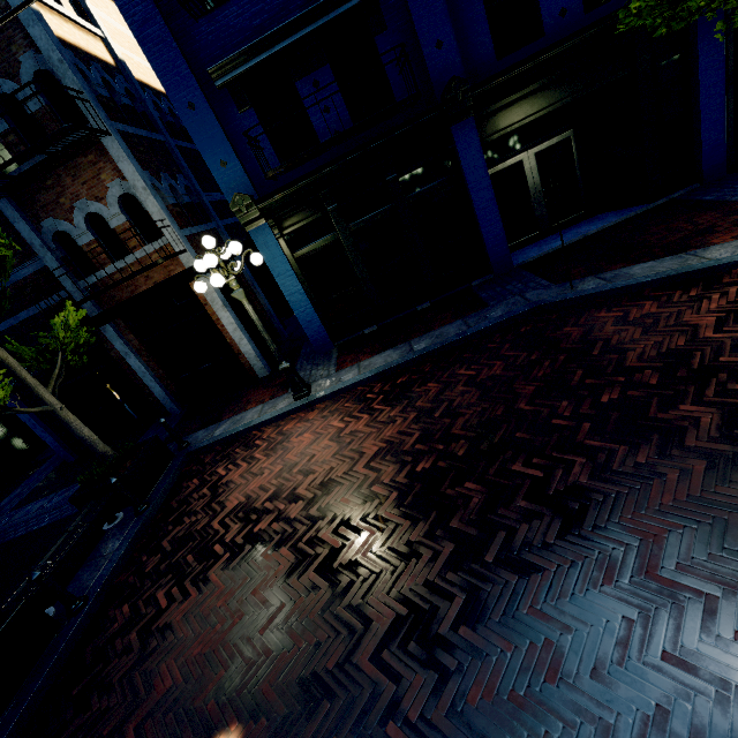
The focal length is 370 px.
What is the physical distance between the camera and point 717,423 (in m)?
3.71

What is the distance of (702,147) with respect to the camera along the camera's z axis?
818 cm

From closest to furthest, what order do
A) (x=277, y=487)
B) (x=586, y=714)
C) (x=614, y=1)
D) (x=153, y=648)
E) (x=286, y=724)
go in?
(x=586, y=714) < (x=286, y=724) < (x=153, y=648) < (x=277, y=487) < (x=614, y=1)

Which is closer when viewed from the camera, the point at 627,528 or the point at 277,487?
the point at 627,528

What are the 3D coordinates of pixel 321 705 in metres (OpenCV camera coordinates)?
(-0.40, 2.84, 3.12)

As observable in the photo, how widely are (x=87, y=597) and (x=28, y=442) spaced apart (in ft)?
40.0

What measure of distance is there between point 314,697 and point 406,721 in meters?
0.88

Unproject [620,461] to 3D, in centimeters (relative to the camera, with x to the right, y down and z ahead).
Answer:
(260, 96, 381)

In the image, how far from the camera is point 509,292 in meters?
8.17

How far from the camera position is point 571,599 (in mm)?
2994

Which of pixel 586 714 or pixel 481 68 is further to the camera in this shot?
pixel 481 68

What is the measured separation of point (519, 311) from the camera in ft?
23.5

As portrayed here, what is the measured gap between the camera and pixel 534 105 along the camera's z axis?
7.91m

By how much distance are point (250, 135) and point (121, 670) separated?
9.39 meters

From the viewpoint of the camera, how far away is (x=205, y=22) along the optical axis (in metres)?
7.21

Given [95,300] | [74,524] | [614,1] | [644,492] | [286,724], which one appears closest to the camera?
[286,724]

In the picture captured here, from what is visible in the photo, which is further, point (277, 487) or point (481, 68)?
point (481, 68)

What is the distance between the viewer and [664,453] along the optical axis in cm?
369

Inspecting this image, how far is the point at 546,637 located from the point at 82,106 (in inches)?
456

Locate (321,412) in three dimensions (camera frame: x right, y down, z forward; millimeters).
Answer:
(-977, 883, 7531)

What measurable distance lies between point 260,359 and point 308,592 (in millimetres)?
7288

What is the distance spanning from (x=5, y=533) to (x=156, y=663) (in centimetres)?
801

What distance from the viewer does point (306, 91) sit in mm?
7746
